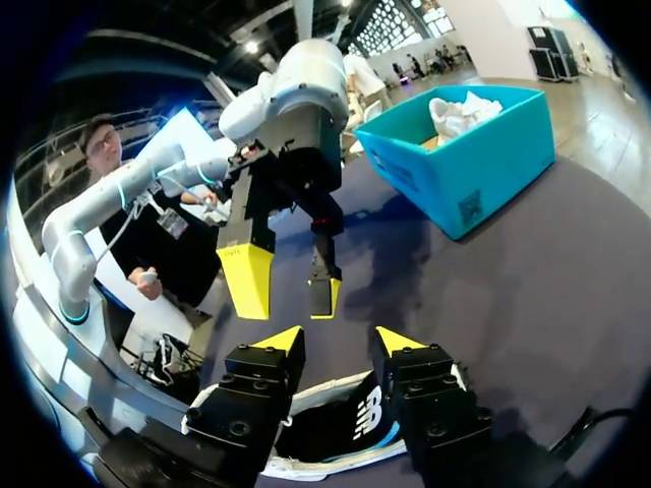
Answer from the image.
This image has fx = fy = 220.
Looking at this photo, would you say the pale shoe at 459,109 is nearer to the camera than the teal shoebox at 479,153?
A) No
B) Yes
A) No
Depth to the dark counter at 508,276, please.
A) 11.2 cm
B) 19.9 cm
B) 19.9 cm
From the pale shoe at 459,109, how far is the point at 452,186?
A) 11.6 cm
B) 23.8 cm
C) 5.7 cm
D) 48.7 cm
B) 23.8 cm
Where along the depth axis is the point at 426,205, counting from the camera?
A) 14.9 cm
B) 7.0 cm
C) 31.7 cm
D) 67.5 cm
C) 31.7 cm
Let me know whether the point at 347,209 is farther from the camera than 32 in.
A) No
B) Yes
A) No
